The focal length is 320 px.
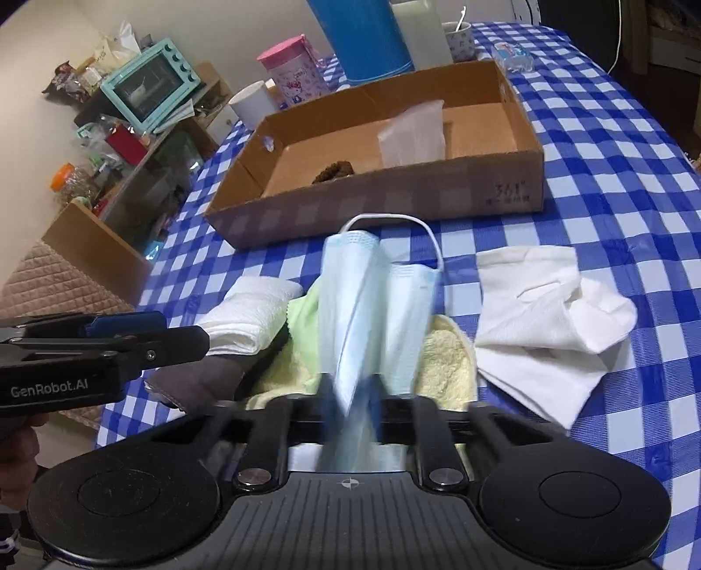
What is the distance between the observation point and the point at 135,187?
1.029m

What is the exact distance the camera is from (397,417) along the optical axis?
0.301 ft

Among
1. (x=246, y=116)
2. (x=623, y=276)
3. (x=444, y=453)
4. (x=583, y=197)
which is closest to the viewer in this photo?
(x=444, y=453)

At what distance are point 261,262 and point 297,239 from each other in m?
0.047

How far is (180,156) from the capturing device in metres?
1.086

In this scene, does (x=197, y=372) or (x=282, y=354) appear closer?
(x=197, y=372)

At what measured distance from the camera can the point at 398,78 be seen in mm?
346

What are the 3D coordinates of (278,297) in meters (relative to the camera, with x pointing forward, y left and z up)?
(0.251, 0.055, 0.004)

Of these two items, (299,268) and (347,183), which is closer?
(347,183)

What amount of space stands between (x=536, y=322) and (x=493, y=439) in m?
0.115

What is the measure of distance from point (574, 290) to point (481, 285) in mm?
79

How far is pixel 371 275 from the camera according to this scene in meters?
0.159

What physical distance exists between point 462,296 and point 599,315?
11.6cm

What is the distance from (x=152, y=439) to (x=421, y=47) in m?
0.563

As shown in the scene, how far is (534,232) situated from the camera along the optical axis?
239mm

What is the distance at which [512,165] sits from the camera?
20.8 cm

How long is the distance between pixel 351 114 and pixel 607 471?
0.472m

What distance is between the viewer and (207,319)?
0.671 ft

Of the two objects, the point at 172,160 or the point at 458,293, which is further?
the point at 172,160

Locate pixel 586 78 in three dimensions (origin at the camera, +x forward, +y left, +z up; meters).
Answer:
(0.312, -0.367, 0.346)

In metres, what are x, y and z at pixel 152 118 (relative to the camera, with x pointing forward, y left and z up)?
(0.903, 0.728, 0.681)

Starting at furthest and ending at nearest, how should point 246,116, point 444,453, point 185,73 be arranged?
point 185,73 → point 246,116 → point 444,453

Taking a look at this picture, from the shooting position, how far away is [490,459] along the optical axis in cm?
6.3
